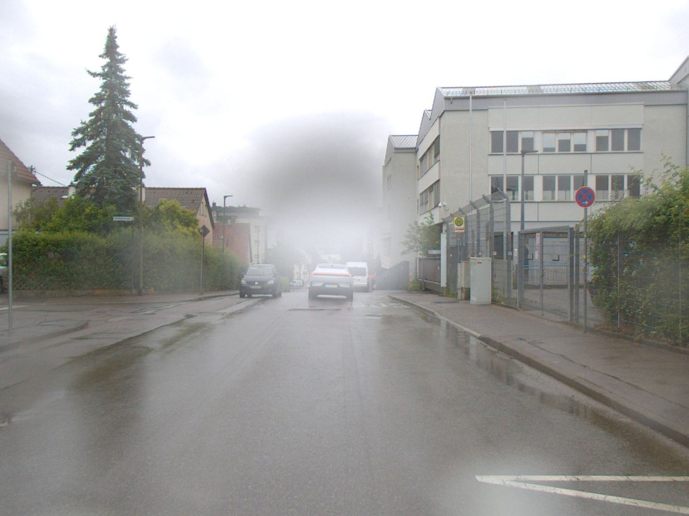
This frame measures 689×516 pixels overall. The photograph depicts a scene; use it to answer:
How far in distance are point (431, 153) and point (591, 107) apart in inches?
639

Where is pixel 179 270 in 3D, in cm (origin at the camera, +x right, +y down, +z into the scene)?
(-793, 58, 3619)

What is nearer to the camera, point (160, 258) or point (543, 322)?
point (543, 322)

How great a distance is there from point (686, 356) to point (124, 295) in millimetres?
23680

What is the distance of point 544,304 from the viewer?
62.5 ft

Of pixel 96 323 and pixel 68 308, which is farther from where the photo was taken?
pixel 68 308

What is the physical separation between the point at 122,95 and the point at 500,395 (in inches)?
1125

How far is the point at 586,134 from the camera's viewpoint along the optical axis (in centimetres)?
5364

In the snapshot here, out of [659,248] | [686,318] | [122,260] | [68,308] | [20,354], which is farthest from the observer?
[122,260]

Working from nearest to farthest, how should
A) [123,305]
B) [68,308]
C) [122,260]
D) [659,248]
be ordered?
1. [659,248]
2. [68,308]
3. [123,305]
4. [122,260]

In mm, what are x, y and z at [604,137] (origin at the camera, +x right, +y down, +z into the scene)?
(20803, -9181, 58475)

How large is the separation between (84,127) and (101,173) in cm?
236

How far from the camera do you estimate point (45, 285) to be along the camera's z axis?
92.7ft

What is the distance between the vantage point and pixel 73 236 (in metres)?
28.6

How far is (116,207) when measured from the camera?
32.7 meters

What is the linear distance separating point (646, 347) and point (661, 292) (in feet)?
3.01

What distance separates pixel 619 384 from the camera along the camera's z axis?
8.60 m

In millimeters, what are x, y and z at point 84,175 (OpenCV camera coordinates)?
(-11531, -3505, 33562)

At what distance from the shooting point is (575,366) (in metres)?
10.1

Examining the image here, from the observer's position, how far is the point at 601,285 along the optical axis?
14.9 metres

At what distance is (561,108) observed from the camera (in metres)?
53.8

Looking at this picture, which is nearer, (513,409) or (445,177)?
(513,409)

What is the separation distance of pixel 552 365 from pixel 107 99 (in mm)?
27714
